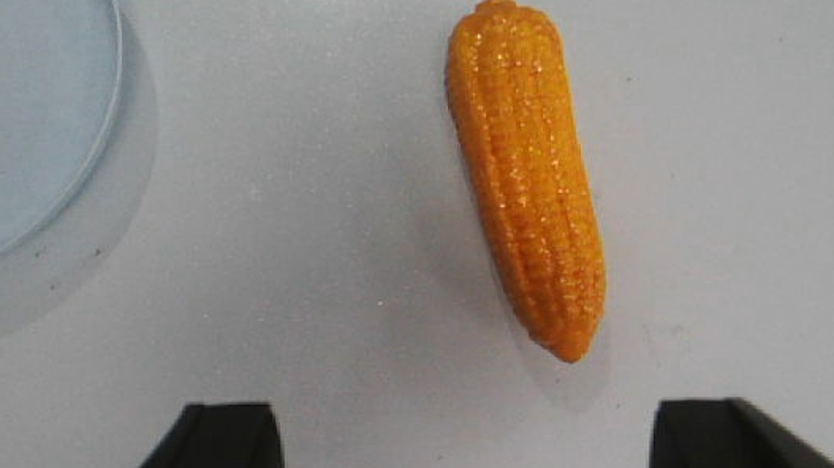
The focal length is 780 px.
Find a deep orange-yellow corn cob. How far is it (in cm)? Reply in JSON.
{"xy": [507, 81], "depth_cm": 28.2}
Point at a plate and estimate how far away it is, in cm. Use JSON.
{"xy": [32, 13], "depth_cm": 33.1}
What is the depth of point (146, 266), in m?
0.31
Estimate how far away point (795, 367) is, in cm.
30.4
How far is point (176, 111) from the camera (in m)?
0.32
